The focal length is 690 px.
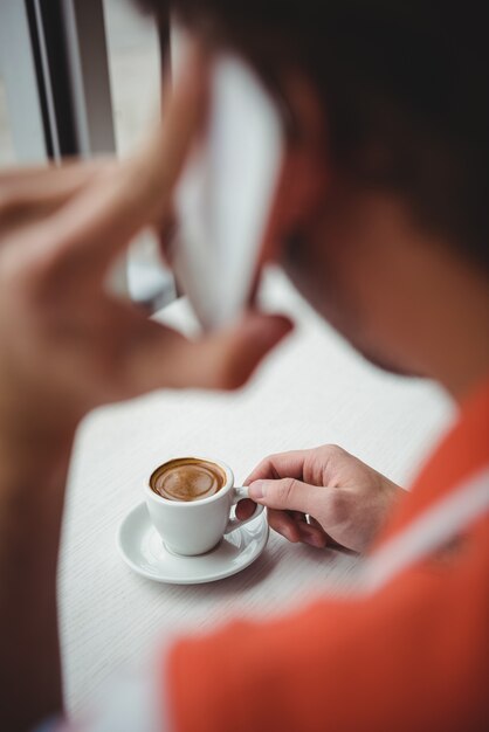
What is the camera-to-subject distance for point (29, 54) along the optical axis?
107 cm

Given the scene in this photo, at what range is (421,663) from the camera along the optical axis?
272 mm

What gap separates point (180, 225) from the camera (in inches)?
14.0

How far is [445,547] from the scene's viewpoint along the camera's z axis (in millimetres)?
432

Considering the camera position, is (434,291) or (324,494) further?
(324,494)

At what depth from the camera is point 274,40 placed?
281 mm

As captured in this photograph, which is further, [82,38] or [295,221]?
[82,38]

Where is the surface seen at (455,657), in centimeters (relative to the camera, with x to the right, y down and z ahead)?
(8, 11, 27)

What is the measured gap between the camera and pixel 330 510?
2.08 feet

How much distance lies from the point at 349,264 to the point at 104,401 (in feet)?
0.49

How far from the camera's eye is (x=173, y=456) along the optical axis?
834 millimetres

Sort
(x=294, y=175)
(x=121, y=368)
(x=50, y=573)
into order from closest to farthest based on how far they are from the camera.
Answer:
(x=294, y=175) → (x=121, y=368) → (x=50, y=573)

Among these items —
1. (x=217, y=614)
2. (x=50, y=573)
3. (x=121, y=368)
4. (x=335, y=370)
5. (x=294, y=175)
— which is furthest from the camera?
(x=335, y=370)

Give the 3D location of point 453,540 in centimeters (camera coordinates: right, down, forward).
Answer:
(13, 11, 43)

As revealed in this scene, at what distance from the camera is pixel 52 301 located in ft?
1.09

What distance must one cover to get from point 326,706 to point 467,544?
0.32 feet

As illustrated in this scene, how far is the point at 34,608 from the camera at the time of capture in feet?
1.52

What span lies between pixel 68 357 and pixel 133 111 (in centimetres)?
122

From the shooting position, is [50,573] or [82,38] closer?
[50,573]

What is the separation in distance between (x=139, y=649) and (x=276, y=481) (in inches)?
8.0

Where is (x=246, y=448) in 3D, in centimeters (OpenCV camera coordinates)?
(0, 10, 84)

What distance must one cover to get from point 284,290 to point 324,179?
1080mm

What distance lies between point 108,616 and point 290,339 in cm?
35
